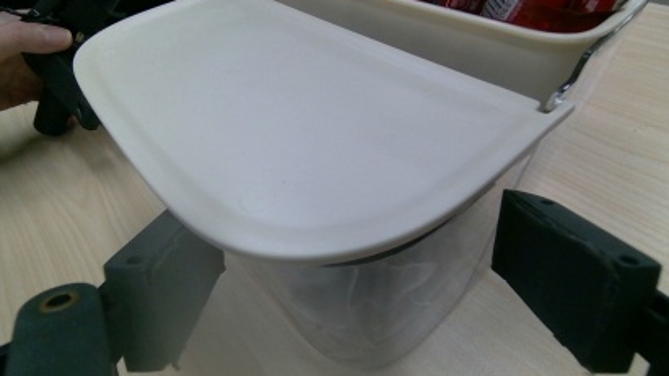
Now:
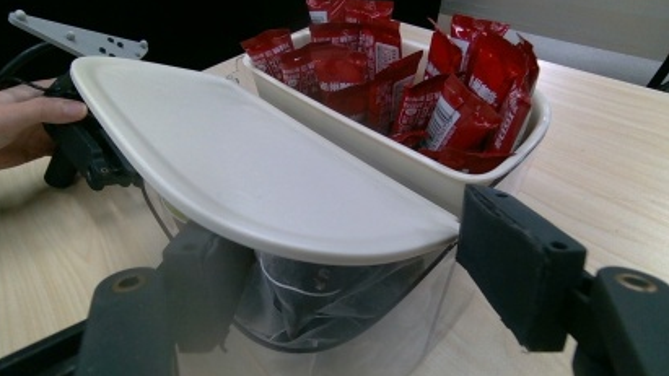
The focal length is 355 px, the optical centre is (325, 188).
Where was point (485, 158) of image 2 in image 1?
[585, 15]
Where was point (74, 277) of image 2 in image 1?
[71, 225]
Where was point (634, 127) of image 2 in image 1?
out of view
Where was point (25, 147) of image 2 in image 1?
[8, 89]
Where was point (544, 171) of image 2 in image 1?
[587, 101]
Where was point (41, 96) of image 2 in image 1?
[17, 22]
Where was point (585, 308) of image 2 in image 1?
on the gripper
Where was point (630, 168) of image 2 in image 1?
out of view
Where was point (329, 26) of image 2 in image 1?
out of view
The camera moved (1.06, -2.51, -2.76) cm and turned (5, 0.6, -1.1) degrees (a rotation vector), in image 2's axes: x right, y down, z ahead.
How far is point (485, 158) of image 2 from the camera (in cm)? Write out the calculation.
Match in image 1: (585, 15)
Lens distortion: small
Without the rotation = (585, 15) rotated by (-5, -0.6, 1.1) degrees = (573, 58)
Shift in y = 58 - 158 = -100 px
Pixels from centre = 58 - 188 = -130 px
Depth = (focal length * move down - pixels from centre * move ahead) / shift = (355 * (-2.51) - (-130) * (-2.76)) / (-100) = (-891.05 - 358.8) / (-100) = -1249.85 / (-100) = 12.5 cm
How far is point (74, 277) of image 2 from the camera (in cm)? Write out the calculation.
Match in image 1: (71, 225)
Lens distortion: small
Without the rotation = (71, 225) rotated by (-5, -0.6, 1.1) degrees = (61, 252)
Shift in y = 252 - 277 = -25 px
Pixels from centre = 252 - 188 = 64 px
Depth = (focal length * move down - pixels from centre * move ahead) / shift = (355 * (-2.51) - 64 * (-2.76)) / (-25) = (-891.05 - (-176.64)) / (-25) = -714.41 / (-25) = 28.6 cm
